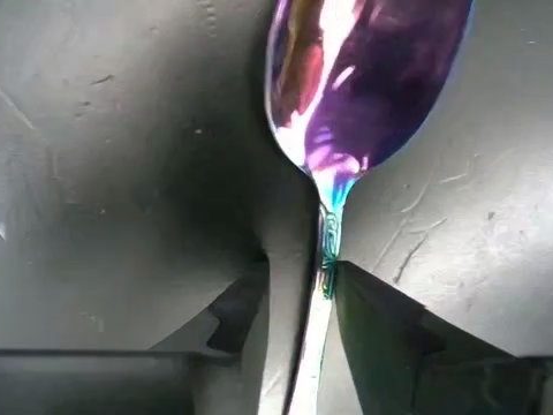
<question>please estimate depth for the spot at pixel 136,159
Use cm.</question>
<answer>9.5 cm.</answer>
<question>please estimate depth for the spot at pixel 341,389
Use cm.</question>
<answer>13.3 cm.</answer>
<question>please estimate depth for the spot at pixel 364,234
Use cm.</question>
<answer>11.4 cm.</answer>
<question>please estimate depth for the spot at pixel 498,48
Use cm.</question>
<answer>10.2 cm.</answer>
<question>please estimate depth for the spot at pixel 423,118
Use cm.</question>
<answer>9.7 cm.</answer>
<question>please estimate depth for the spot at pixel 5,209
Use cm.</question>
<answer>9.3 cm.</answer>
